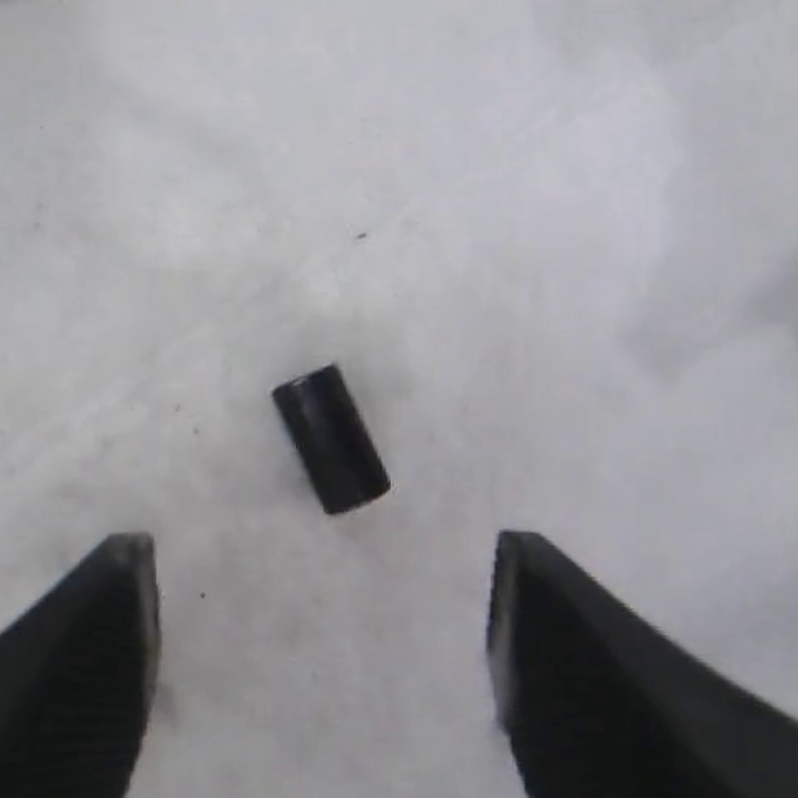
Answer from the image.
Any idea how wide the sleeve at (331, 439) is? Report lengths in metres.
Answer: 0.020 m.
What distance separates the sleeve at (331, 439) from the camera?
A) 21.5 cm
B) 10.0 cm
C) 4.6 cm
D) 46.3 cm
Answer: A)
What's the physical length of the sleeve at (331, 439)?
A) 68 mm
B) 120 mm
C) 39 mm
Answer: C)
